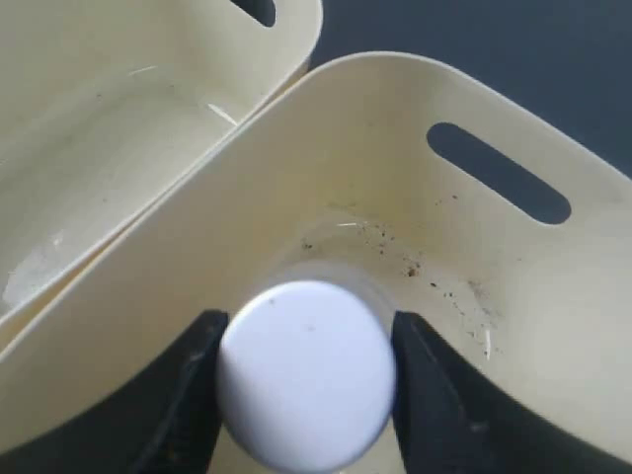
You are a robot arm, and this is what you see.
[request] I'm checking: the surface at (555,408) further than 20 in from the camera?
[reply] No
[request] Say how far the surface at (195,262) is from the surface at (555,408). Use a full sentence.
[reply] A straight line from the surface at (195,262) to the surface at (555,408) would be 17.3 cm long.
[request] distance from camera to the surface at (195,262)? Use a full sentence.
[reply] The estimated depth of the surface at (195,262) from the camera is 20.9 cm.
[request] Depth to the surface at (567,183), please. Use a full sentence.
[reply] The range from the camera to the surface at (567,183) is 21.7 cm.
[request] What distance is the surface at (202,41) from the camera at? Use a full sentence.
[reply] The surface at (202,41) appears at a camera distance of 32.7 cm.
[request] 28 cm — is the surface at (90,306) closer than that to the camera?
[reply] Yes
